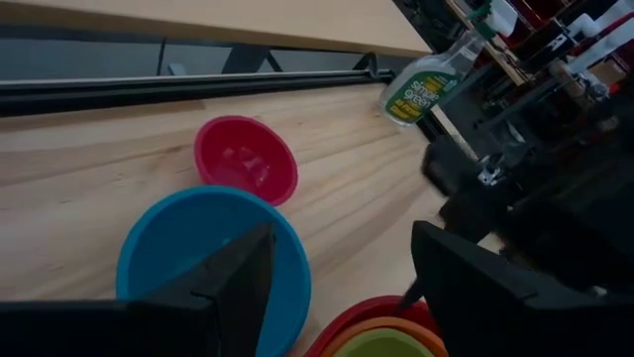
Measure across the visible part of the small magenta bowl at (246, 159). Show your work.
Actual span ≈ 11.5 cm
Edges: (196, 140), (297, 173)
Apparent span = sqrt((297 - 196)^2 + (173 - 140)^2) = 106 px
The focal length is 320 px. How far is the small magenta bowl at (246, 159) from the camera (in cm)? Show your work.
Distance from the camera = focal length * actual span / apparent span = 320 * 11.5 / 106 = 34.7 cm
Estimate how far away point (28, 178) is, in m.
0.264
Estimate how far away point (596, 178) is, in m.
0.171
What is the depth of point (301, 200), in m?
0.424
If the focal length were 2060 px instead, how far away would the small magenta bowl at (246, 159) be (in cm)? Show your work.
Distance from the camera = focal length * actual span / apparent span = 2060 * 11.5 / 106 = 223.5 cm
